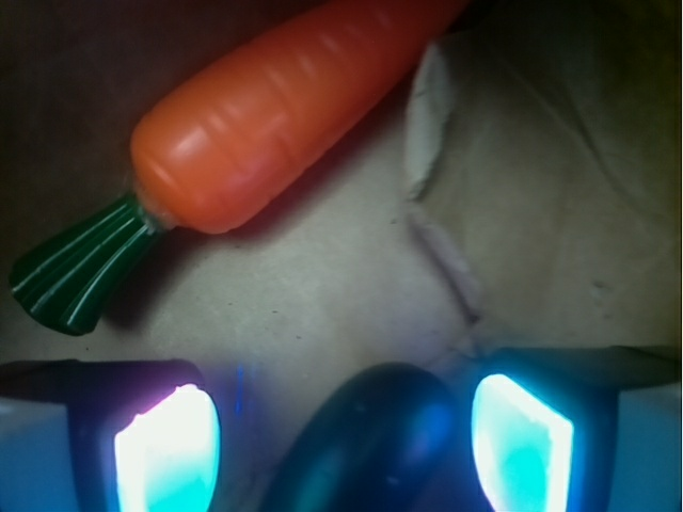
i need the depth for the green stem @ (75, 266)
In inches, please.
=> approx. 3 in
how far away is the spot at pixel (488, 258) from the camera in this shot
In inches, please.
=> approx. 3 in
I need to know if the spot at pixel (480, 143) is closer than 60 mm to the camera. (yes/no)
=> no
